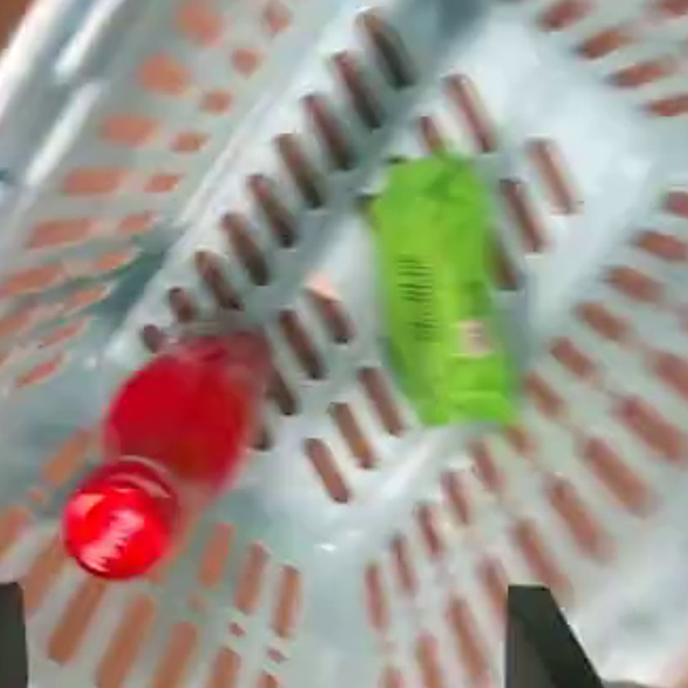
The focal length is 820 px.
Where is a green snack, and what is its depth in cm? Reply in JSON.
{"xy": [432, 216], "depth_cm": 32.5}
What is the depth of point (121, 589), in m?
0.30
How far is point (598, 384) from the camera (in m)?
0.31
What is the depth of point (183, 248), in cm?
38.1
